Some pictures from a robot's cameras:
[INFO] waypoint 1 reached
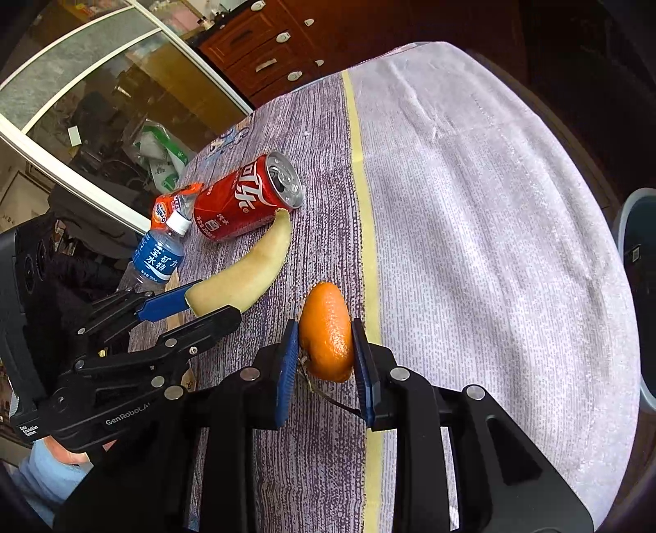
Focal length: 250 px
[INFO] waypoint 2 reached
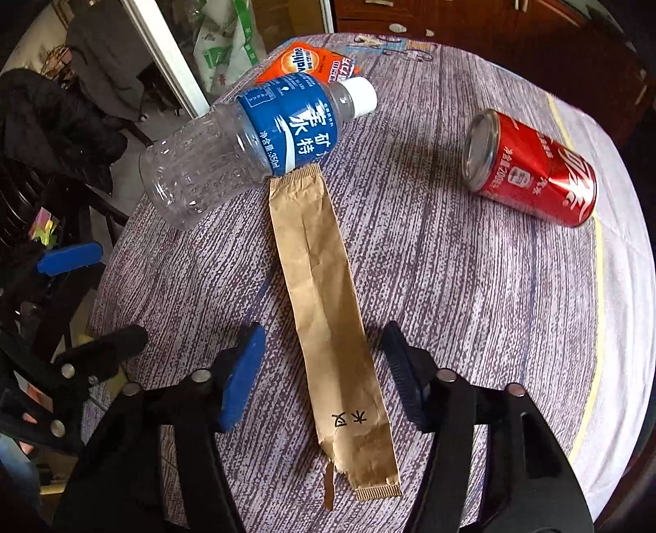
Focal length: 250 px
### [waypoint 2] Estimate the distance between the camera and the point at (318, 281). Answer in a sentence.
The point at (318, 281) lies at roughly 13.6 centimetres from the camera.

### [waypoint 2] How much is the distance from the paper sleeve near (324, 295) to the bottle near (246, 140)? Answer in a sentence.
The distance of the paper sleeve near (324, 295) from the bottle near (246, 140) is about 9.4 centimetres.

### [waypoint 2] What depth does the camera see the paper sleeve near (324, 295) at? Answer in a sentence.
The paper sleeve near (324, 295) appears at a camera distance of 13.3 centimetres.

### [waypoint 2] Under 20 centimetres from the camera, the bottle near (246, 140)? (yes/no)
yes

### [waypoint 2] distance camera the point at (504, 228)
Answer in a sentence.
The camera sees the point at (504, 228) at a depth of 13.4 centimetres.

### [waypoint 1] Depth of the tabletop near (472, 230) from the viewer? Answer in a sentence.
Seen from the camera, the tabletop near (472, 230) lies at a depth of 13.7 centimetres.

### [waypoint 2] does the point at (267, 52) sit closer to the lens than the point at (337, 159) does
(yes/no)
no

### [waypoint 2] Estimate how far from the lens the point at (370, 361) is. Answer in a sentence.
As far as I can tell, the point at (370, 361) is 11.5 centimetres from the camera.

